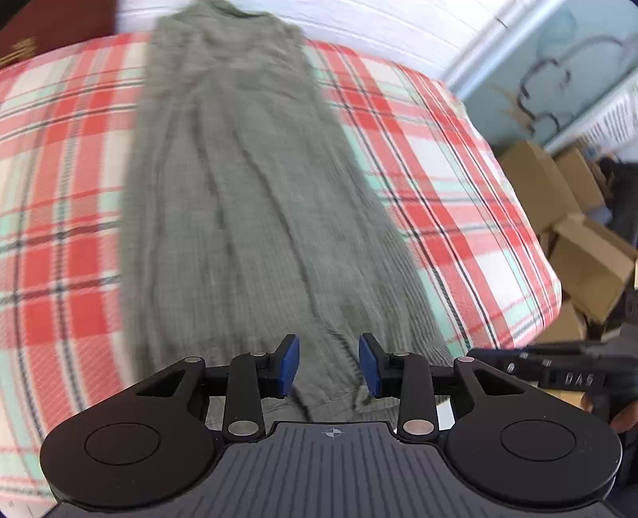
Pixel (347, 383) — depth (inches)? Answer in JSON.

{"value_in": 8.3}

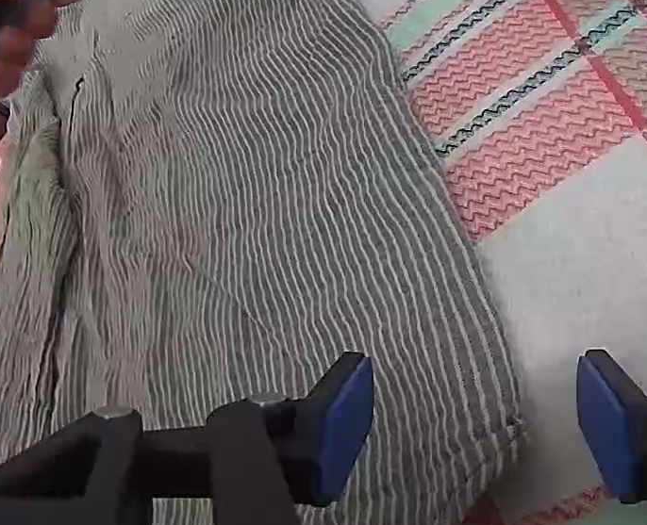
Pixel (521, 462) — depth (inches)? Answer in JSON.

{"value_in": 5.9}

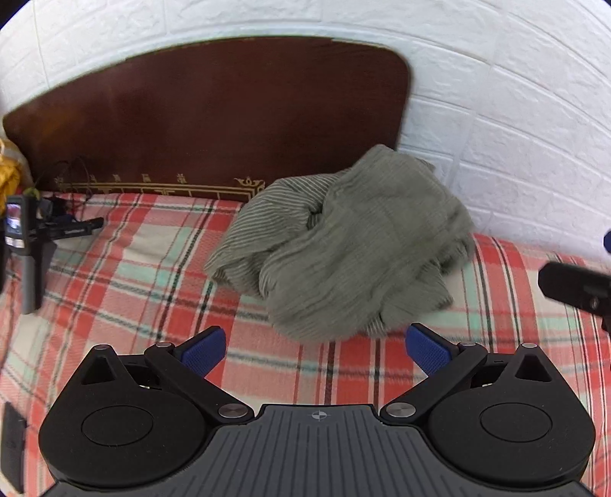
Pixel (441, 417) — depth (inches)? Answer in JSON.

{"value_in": 2.1}

